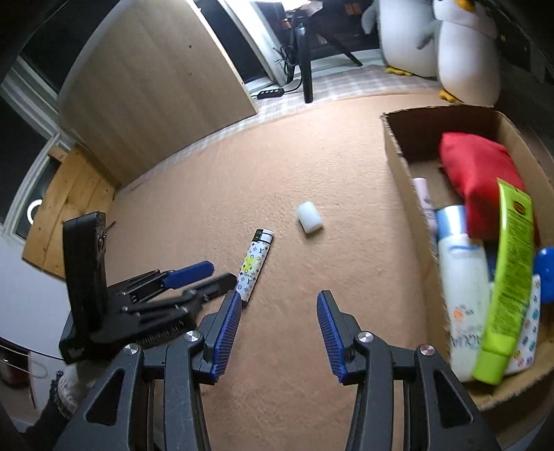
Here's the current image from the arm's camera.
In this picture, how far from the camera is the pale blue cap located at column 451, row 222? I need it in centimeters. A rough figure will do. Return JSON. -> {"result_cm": 14}
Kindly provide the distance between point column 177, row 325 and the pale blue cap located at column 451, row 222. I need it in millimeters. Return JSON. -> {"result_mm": 232}
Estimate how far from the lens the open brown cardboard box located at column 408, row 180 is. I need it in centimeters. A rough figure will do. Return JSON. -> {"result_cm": 14}
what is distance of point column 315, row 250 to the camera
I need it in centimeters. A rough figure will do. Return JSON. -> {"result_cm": 22}
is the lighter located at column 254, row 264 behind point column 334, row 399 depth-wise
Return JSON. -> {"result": true}
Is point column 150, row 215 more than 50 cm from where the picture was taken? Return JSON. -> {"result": false}
